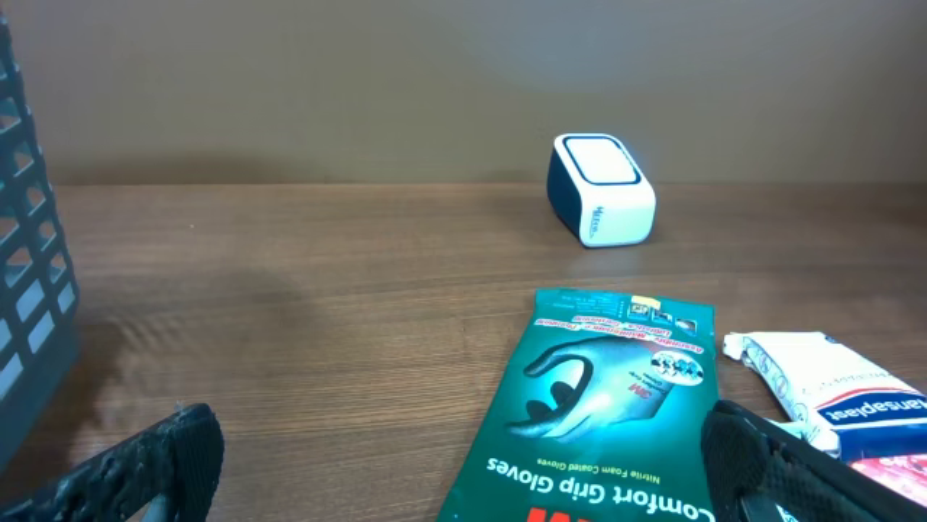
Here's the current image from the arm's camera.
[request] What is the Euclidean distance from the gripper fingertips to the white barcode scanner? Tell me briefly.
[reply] approx 42.1 cm
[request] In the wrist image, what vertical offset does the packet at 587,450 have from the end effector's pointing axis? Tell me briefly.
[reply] 13.4 cm down.
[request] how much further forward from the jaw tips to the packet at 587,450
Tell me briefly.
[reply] Still 11.5 cm.
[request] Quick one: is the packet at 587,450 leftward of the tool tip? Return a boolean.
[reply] false
